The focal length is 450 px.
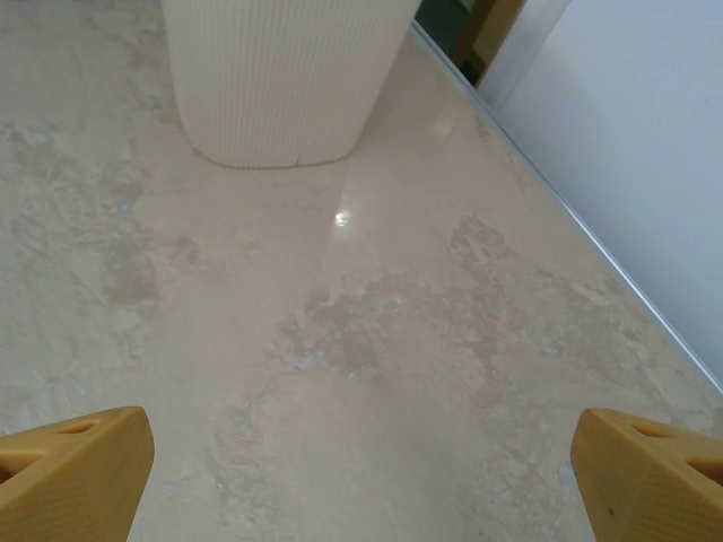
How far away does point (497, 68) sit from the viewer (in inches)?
28.83

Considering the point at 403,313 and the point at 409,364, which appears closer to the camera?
the point at 409,364

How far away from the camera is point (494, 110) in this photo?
759 millimetres

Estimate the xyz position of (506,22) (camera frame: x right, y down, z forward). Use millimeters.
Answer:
(232, -387, 693)

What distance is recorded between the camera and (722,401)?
482 mm

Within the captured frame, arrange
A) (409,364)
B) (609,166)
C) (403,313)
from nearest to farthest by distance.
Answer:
(409,364) < (403,313) < (609,166)

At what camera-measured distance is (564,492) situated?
1.243 ft

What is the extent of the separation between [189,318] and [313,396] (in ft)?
0.40

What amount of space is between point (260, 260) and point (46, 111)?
27.1 centimetres

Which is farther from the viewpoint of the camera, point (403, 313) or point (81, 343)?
point (403, 313)

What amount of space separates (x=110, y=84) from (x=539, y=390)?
1.828 feet

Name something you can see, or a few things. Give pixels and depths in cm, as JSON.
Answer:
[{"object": "table", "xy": [395, 316], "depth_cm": 42.8}]

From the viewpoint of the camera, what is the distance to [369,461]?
0.35 metres

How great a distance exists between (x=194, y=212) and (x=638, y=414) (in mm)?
484

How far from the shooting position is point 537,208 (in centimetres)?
57.3

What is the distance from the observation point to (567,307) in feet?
1.62

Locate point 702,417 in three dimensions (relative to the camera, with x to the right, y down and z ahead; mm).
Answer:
(360, 156, 463)

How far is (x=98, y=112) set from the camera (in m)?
0.47
